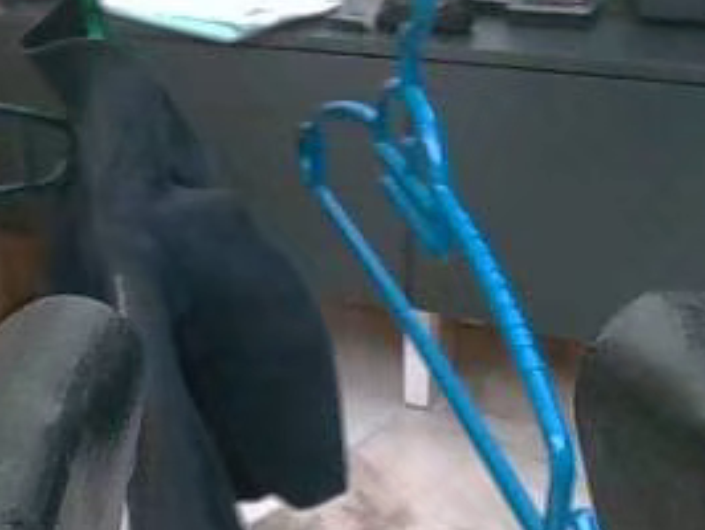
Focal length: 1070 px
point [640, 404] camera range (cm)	8.9
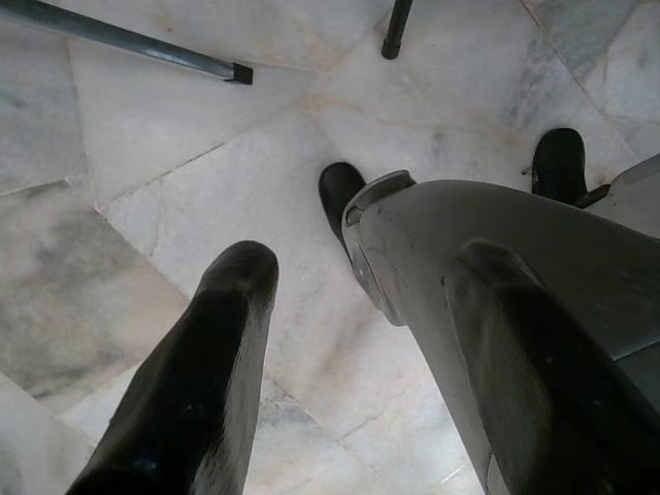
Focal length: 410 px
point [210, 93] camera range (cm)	54.6
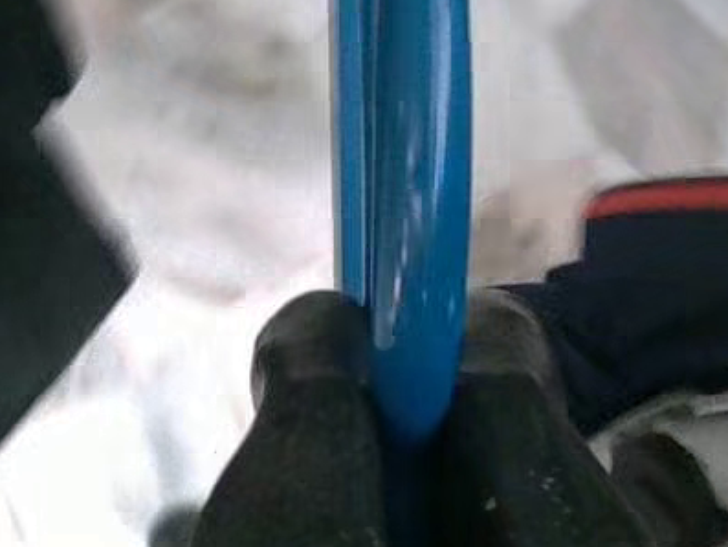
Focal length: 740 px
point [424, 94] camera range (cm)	6.3
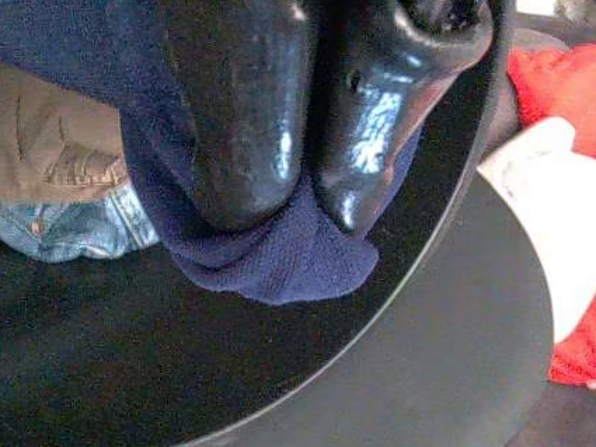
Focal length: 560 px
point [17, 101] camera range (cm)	30.0
